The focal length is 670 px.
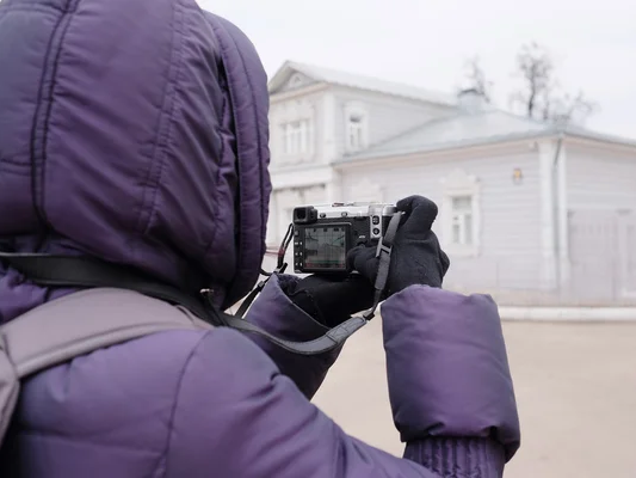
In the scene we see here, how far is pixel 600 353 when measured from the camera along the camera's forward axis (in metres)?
7.15

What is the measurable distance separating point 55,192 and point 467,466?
2.12 feet

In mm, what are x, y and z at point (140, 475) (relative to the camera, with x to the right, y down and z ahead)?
(-192, 254, 724)

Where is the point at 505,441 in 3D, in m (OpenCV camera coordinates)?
(0.27, 0.29, 0.97)

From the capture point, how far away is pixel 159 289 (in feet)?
2.90

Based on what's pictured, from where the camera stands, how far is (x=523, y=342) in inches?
311

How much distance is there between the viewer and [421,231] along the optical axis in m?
1.29

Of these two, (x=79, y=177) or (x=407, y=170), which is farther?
(x=407, y=170)

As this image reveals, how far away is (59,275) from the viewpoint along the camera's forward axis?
33.7 inches

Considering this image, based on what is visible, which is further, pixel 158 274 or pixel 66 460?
pixel 158 274

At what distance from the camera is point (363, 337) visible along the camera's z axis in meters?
8.30

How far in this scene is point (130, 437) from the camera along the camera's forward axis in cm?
73

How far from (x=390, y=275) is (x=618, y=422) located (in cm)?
389

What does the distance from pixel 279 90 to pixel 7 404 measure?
654 inches

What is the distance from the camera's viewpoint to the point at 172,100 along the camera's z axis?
872 mm

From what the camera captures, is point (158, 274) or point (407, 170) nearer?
point (158, 274)

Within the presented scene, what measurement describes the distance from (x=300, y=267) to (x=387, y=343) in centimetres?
69

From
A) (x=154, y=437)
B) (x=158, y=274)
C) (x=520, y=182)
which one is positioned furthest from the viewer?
(x=520, y=182)

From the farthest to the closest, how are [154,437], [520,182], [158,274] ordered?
[520,182]
[158,274]
[154,437]

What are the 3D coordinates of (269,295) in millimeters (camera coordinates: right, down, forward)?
(-107, 124, 1473)

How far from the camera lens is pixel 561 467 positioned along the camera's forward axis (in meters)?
3.62

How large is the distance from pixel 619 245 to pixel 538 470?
884 cm

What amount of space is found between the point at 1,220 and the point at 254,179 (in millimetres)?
343
